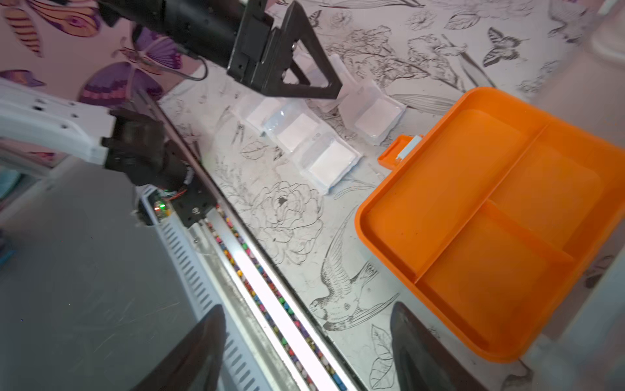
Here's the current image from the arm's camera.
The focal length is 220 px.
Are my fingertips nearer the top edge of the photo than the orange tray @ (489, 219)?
No.
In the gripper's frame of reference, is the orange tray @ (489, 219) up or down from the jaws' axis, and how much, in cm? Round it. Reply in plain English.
It's 3 centimeters down.
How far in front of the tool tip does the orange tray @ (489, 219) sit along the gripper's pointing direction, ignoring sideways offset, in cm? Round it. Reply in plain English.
12 centimeters in the pointing direction.
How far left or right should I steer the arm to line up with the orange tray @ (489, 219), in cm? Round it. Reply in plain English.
18 centimeters to the right.
